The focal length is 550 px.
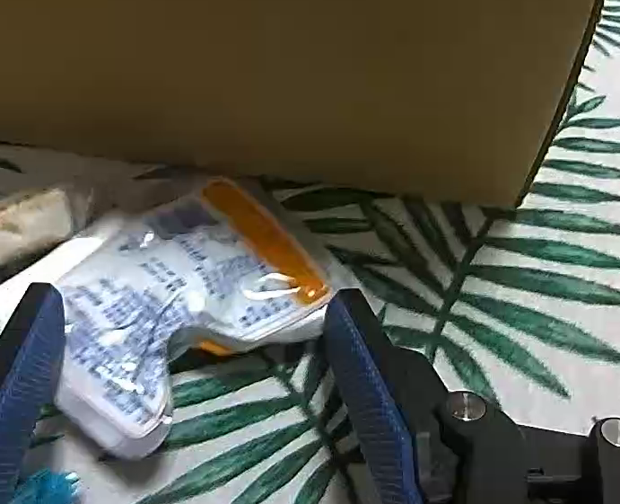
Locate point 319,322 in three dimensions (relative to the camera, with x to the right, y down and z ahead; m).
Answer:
(0.003, 0.017, 0.133)

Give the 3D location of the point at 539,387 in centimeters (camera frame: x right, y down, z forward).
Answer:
(5.9, 3.6, 13.1)

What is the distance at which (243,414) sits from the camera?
0.129 m

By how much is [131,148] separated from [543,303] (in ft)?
0.422

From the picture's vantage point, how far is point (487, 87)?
11.6 centimetres

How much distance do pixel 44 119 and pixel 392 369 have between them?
128 mm

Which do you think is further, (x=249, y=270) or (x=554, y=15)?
(x=249, y=270)

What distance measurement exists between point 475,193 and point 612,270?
0.049 m

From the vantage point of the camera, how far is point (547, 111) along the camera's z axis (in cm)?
12.0

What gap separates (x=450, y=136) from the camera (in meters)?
0.132

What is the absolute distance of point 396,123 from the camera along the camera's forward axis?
0.431ft

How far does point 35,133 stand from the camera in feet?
0.532

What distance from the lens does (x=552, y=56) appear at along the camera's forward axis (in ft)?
0.344

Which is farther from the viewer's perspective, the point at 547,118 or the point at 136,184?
the point at 136,184

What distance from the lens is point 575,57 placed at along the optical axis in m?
0.105

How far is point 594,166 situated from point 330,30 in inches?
4.23

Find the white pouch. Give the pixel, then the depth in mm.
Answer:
[182, 302], 128 mm

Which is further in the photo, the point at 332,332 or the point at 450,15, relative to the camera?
the point at 332,332
